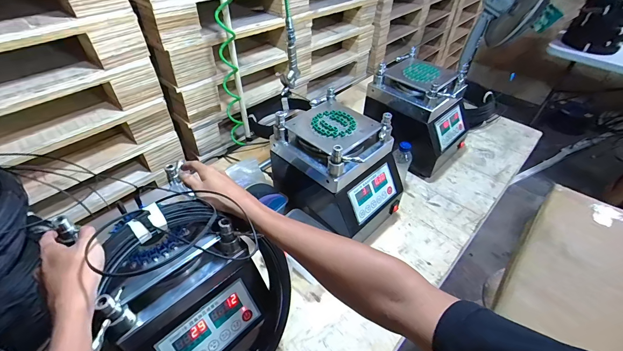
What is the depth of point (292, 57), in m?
0.740
